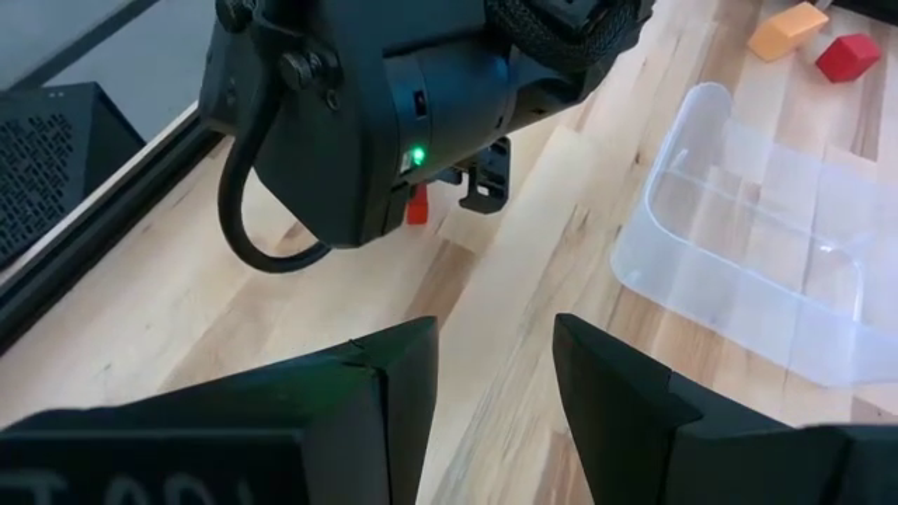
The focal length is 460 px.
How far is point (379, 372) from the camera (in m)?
0.067
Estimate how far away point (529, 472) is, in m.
0.263
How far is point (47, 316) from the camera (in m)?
0.284
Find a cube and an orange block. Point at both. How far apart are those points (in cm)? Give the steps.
Cube: pixel (852, 54), depth ~ 41.9 cm
Orange block: pixel (787, 30), depth ~ 42.8 cm
Gap in the image plane ~ 5.9 cm
Depth gap = 42.8 - 41.9 = 0.9 cm
Distance = sqrt(gap in the image plane**2 + depth gap**2) = sqrt(5.9**2 + 0.9**2) = 6.0 cm
